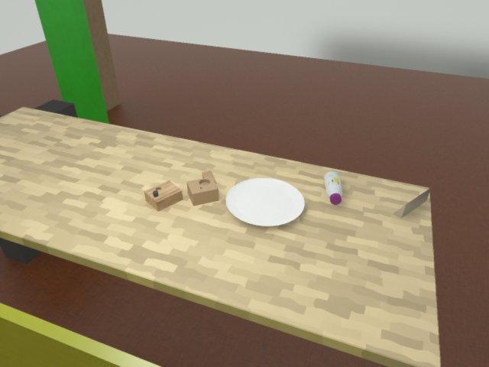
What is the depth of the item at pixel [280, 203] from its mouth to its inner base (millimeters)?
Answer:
13
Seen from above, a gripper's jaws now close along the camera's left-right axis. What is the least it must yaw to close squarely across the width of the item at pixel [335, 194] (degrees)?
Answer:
5
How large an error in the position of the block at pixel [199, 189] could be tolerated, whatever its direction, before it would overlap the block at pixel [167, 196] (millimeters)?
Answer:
19
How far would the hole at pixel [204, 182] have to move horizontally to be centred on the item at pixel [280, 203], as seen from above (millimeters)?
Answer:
171
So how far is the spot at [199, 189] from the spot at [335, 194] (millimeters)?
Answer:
360
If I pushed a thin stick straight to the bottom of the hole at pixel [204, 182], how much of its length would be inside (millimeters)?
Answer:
11
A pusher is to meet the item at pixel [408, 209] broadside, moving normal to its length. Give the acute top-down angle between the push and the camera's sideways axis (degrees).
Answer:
51
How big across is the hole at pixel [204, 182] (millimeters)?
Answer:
31
